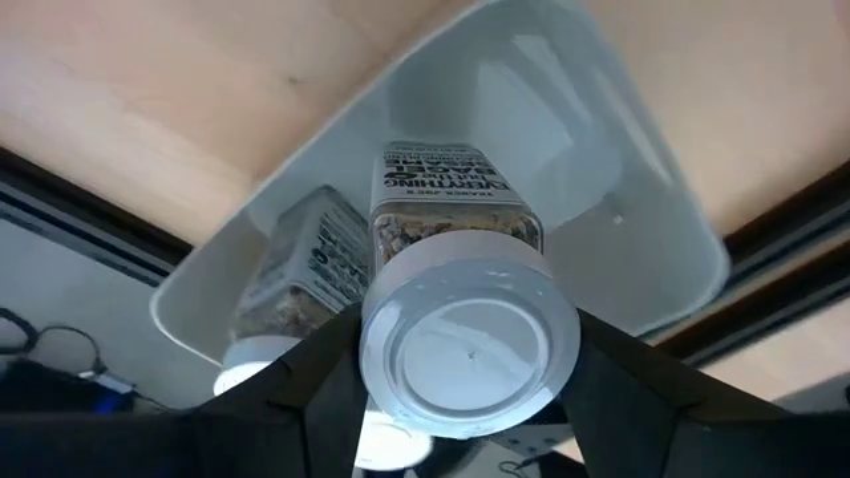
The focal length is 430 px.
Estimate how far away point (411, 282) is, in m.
0.08
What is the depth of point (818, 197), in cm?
21.5
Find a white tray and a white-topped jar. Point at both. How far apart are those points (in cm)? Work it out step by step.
White tray: at (511, 85), depth ≈ 19.0 cm
White-topped jar: at (470, 339), depth ≈ 8.2 cm
Difference in the image plane ≈ 9.3 cm
Depth difference = 19.0 − 8.2 = 10.8 cm
Distance = √(difference in the image plane² + depth difference²) = √(9.3² + 10.8²) = 14.3 cm
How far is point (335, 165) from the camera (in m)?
0.22
